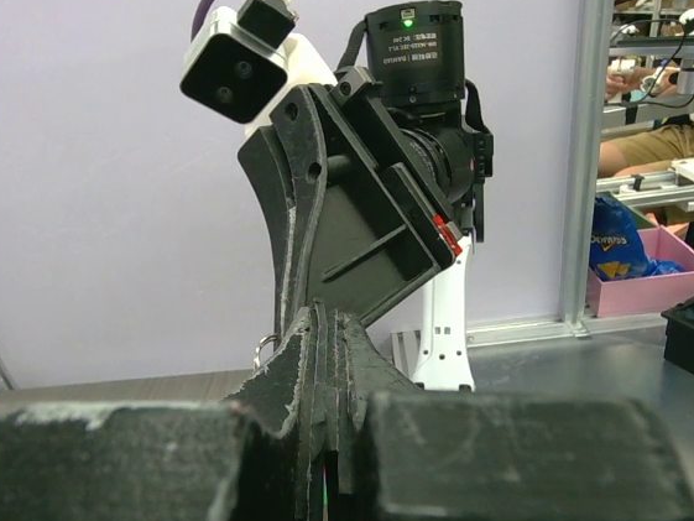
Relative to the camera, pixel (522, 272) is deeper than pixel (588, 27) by 17.5 cm.
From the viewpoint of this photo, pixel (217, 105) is 24.3 cm away.
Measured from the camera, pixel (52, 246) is 75.6 cm away.
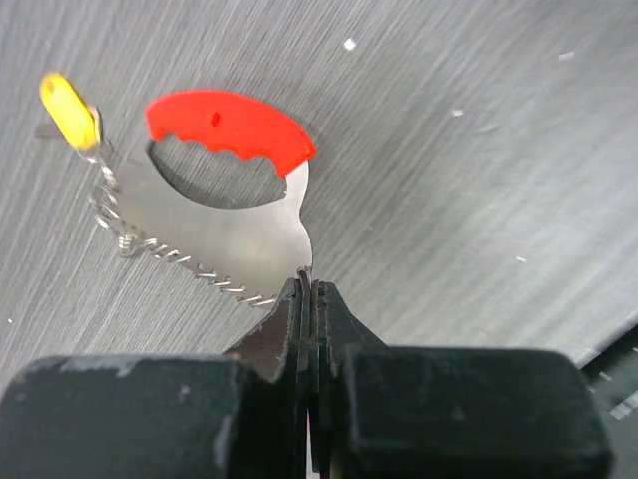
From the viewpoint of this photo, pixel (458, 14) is 17.7 cm away.
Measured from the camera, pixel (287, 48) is 19.9 cm away.
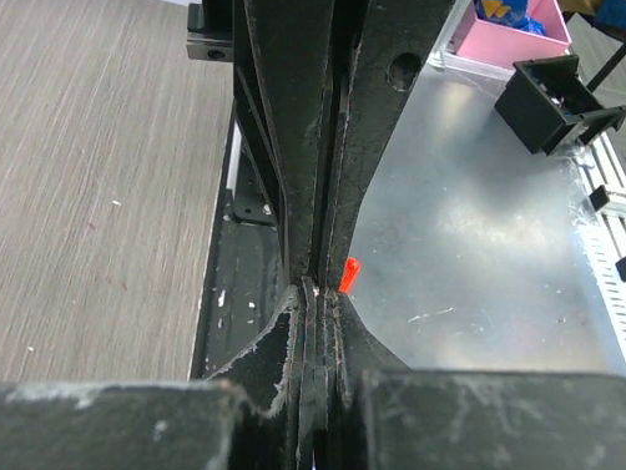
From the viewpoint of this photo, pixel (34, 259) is 43.9 cm away.
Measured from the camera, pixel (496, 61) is 79.6 cm away.
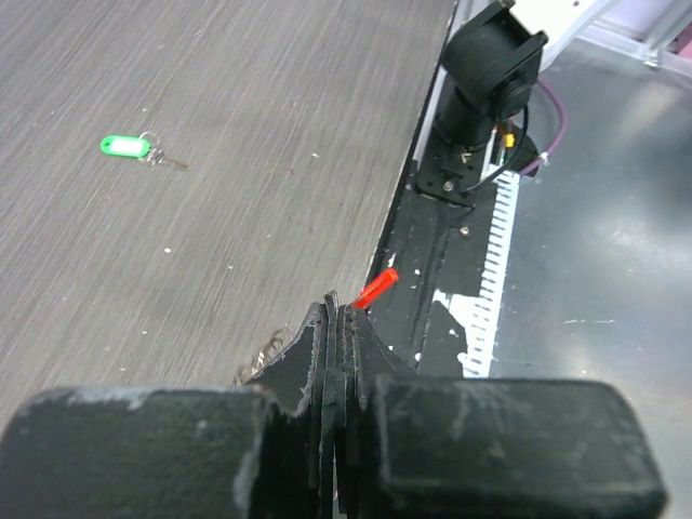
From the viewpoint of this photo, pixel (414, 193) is 47.0 cm away.
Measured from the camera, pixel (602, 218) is 49.4 cm away.
